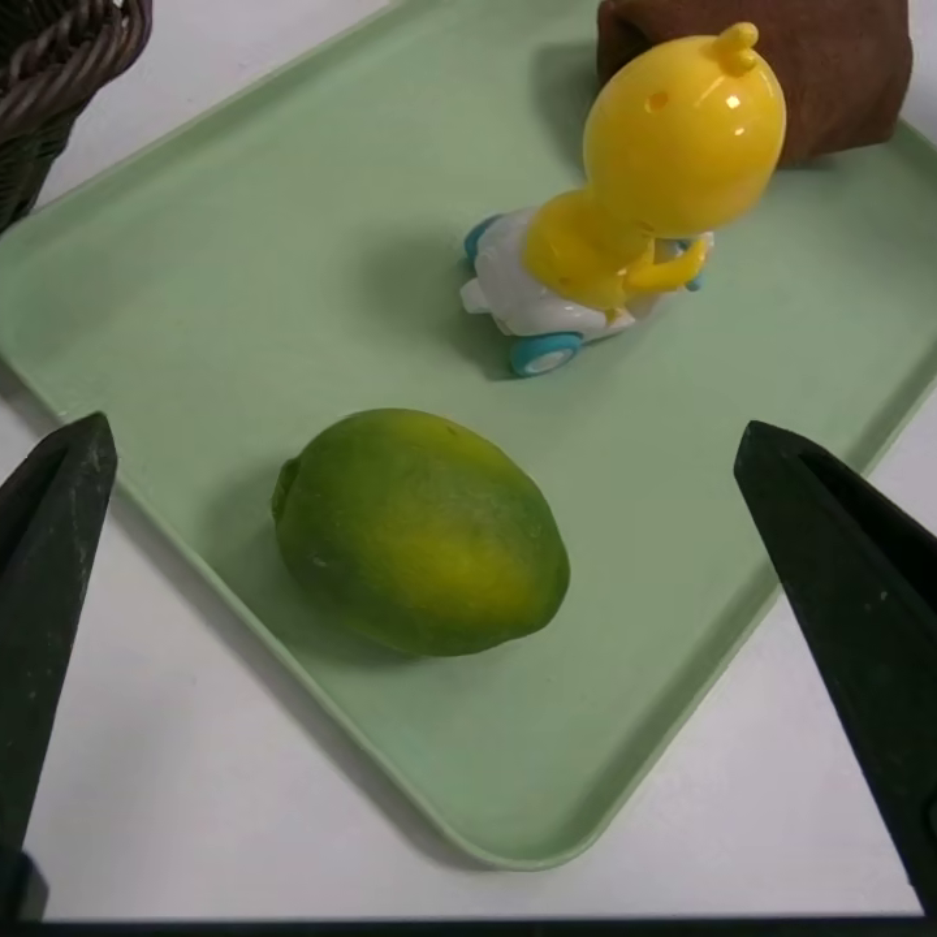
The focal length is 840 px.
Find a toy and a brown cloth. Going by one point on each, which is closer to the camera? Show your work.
Toy: pixel (577, 258), depth: about 27.1 cm
Brown cloth: pixel (832, 47), depth: about 32.1 cm
Depths: 27.1 < 32.1
Closer: toy
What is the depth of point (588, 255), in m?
0.270
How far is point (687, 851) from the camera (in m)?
0.260
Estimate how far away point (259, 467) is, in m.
0.277
